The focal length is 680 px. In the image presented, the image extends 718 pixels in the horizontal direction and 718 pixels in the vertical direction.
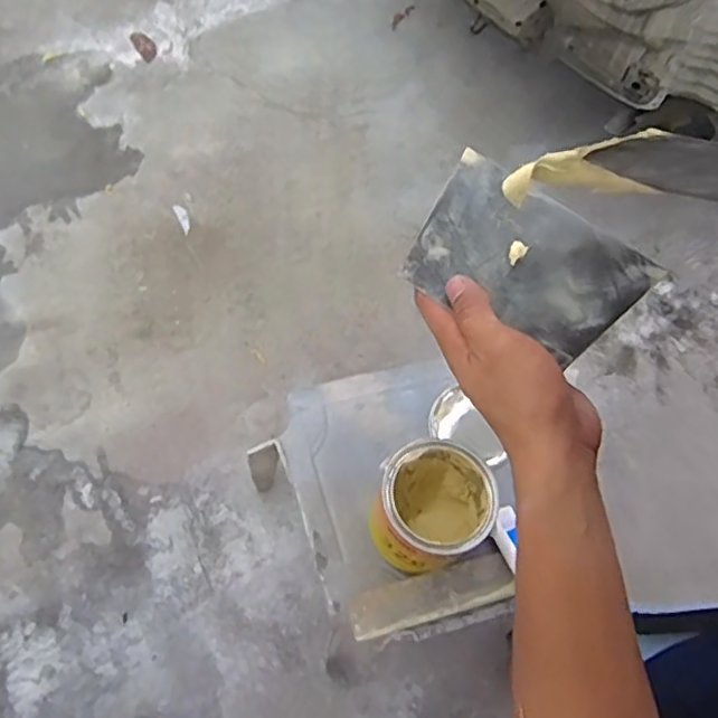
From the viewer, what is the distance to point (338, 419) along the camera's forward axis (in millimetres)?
1120

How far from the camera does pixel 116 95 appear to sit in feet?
6.947

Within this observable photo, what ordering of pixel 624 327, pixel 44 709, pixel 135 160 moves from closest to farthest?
pixel 44 709, pixel 624 327, pixel 135 160

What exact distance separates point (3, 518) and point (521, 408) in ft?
4.707

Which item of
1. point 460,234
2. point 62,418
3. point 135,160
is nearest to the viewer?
point 460,234

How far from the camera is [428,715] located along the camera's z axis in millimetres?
1324

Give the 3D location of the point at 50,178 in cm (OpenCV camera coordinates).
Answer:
(-88.1, -51.7, 193.2)

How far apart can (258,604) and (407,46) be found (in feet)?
5.948

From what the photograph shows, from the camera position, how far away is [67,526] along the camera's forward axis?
4.831 ft

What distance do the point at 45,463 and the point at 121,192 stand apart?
79.5 cm

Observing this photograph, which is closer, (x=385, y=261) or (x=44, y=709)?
(x=44, y=709)

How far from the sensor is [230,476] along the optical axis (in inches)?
60.50

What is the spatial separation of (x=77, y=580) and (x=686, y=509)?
1358mm

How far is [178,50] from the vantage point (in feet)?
7.338

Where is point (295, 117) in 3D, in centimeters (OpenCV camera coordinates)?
(-19.7, -75.0, 210.2)

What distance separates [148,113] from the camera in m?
2.089

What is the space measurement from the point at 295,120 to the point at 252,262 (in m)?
0.541

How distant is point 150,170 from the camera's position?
196.7 cm

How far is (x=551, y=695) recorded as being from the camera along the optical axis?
0.347 meters

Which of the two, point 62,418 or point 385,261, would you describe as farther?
point 385,261

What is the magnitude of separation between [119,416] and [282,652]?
0.644m

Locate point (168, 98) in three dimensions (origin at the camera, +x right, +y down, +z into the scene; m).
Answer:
(-0.602, -0.820, 2.131)

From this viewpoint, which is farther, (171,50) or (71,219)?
(171,50)
